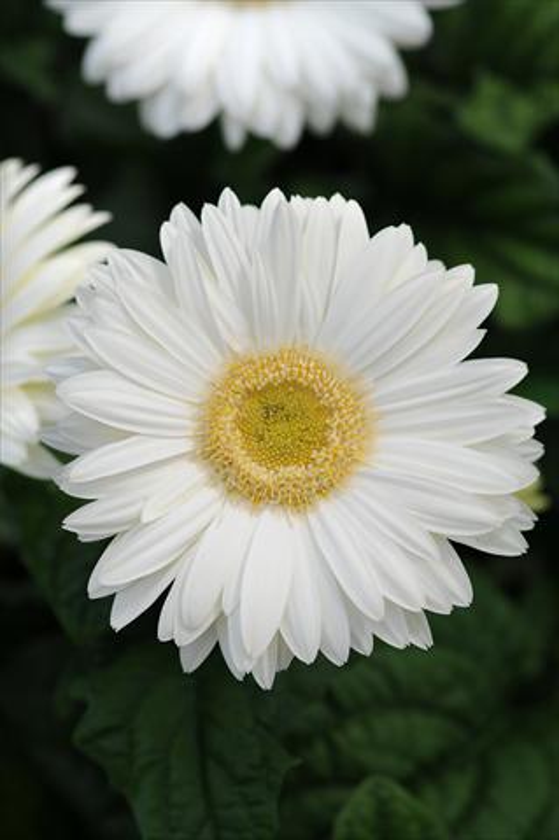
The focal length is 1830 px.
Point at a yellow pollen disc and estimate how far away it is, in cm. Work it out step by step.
Location: (284, 427)
Edge pixels: (200, 431), (370, 426)
Size in pixels = sqrt((370 - 200)**2 + (431 - 426)**2) = 170 px
Physical size ~ 3.5 cm
Depth = focal length * physical size / size in pixels = 1830 * 3.5 / 170 = 37.7 cm
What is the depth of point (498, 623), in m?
0.48
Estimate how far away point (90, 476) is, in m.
0.34
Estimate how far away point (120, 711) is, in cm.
38.9
